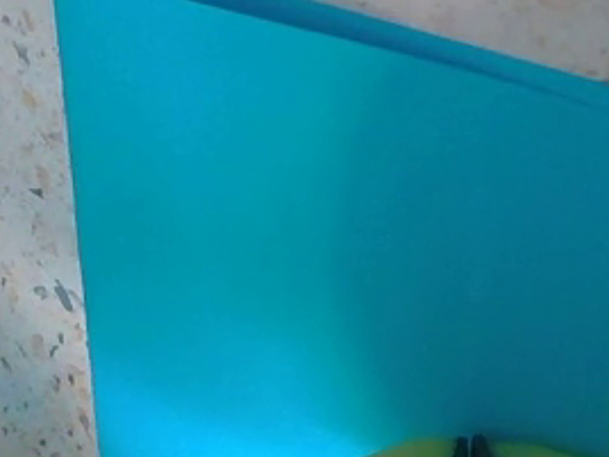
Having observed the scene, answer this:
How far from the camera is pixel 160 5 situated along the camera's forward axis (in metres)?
0.097

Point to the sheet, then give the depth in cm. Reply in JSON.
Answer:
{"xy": [414, 208], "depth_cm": 8.5}

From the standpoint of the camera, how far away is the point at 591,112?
69mm

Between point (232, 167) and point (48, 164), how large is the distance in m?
0.041

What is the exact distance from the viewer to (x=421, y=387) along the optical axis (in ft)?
0.307

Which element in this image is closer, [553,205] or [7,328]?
[553,205]

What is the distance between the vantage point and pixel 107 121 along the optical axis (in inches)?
4.39

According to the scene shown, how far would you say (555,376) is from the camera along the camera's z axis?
0.081 m

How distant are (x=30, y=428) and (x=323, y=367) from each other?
0.079m

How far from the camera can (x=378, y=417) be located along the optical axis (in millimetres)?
99

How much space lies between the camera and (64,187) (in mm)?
130

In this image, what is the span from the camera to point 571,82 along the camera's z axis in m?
0.071

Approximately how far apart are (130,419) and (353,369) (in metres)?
0.046

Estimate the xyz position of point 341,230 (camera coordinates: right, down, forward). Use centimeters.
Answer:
(0.4, 0.0, 9.3)

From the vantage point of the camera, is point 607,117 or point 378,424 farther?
point 378,424

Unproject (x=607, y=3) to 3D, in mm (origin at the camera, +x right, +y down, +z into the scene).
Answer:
(24, -18, 67)

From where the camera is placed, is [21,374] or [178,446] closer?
[178,446]

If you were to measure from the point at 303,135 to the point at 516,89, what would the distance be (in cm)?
2.5
